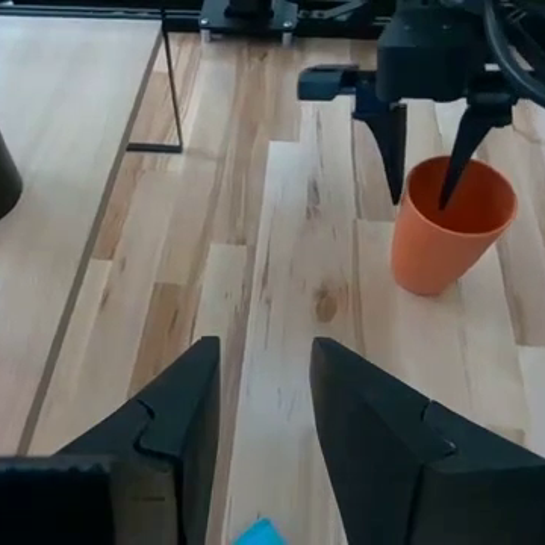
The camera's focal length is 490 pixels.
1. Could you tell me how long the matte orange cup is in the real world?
Judging from the image, the matte orange cup is about 4.4 inches long.
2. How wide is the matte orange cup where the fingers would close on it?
To fit around the matte orange cup, the fingers should spread 3.0 inches.
